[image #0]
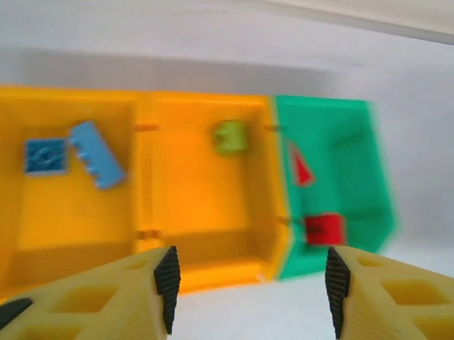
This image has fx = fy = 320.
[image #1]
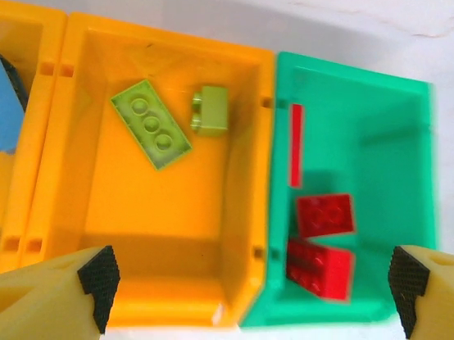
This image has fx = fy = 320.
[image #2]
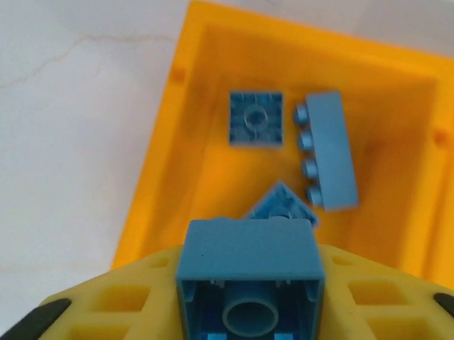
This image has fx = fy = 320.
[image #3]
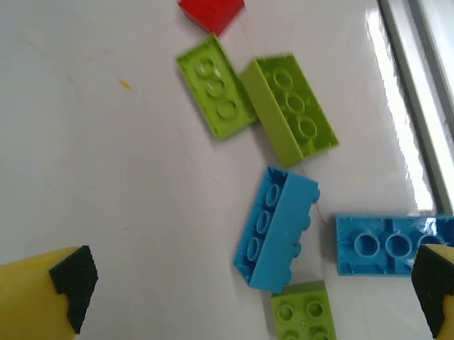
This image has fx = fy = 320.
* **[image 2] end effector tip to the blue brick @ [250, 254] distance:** 24 millimetres.
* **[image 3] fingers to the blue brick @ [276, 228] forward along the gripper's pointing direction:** 63 millimetres.
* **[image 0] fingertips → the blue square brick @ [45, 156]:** 273 millimetres.
